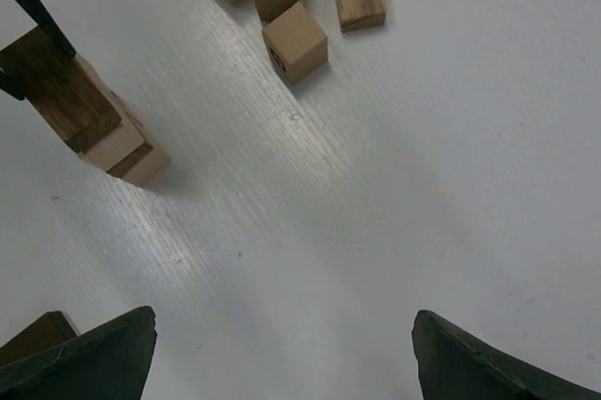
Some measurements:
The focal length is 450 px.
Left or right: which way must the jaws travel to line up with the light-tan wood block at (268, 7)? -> left
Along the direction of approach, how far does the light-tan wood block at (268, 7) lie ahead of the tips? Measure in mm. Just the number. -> 231
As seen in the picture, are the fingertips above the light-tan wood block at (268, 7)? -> no
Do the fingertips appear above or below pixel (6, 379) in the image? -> above
